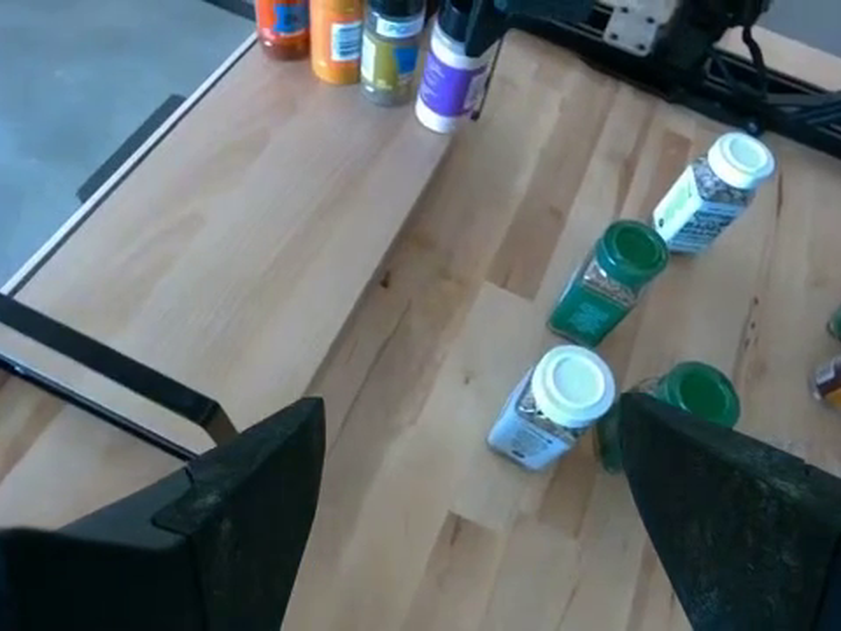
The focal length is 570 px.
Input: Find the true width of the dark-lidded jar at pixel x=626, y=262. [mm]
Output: 42 mm.
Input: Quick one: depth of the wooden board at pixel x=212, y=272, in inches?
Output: 15.3 in.
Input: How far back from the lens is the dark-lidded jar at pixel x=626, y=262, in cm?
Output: 36.1 cm.
